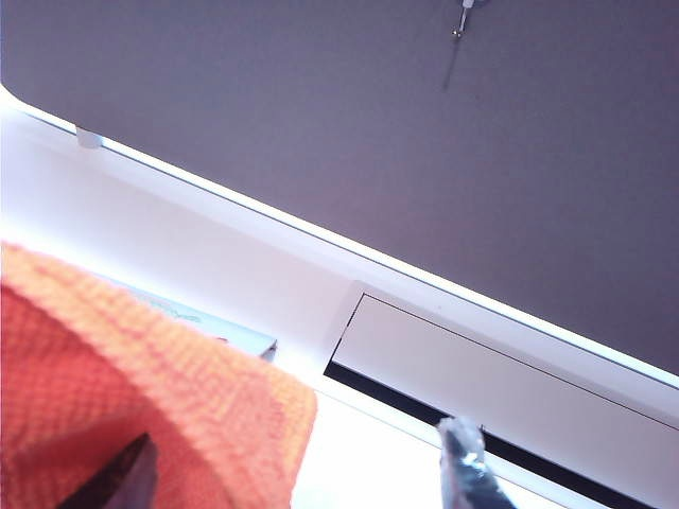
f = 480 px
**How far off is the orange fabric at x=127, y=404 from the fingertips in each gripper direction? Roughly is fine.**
0.03 metres left, 0.01 metres up, 0.00 metres back

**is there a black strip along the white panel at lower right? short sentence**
Yes, a black strip runs along its lower edge.

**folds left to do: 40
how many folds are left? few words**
40 folds left

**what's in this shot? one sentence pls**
A tilted, overexposed view of a white surface with a large dark grey panel across the top, a white panel with a black strip at lower right, and a textured orange cloth at lower left by the gripper.

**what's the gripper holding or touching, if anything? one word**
Cloth

